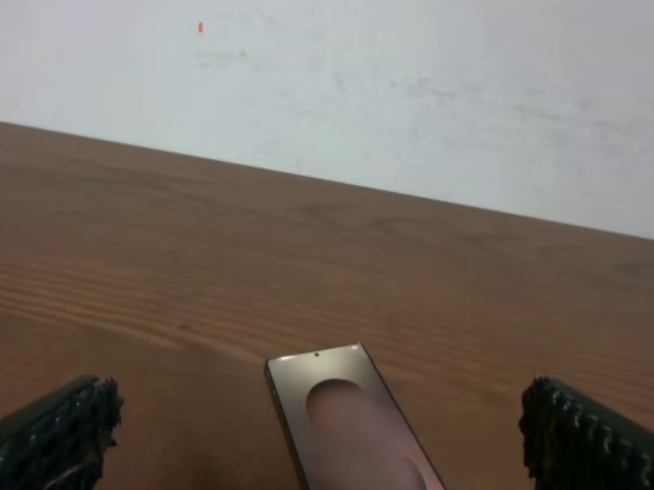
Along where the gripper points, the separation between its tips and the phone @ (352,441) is 0.122 meters.
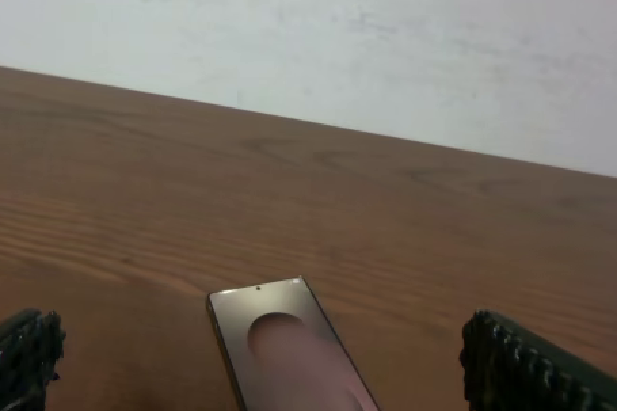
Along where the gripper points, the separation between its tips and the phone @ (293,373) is 0.122 meters.
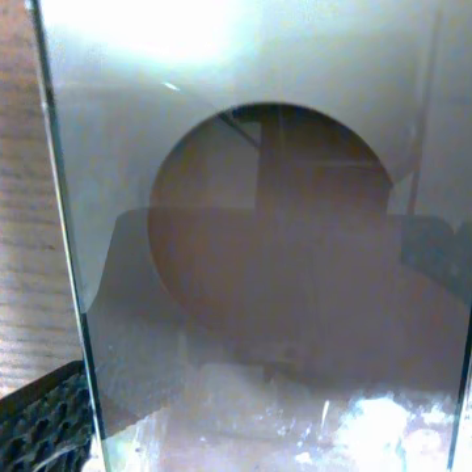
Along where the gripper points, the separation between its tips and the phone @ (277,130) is 0.009 meters.
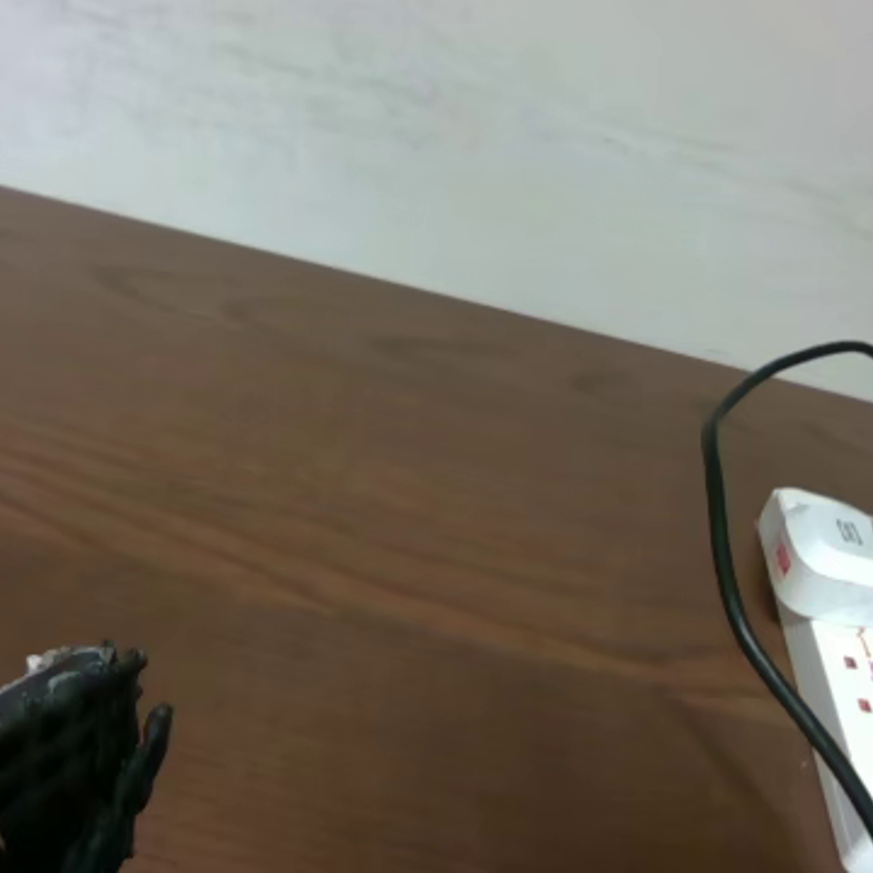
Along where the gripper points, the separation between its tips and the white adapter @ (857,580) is 0.199 meters.
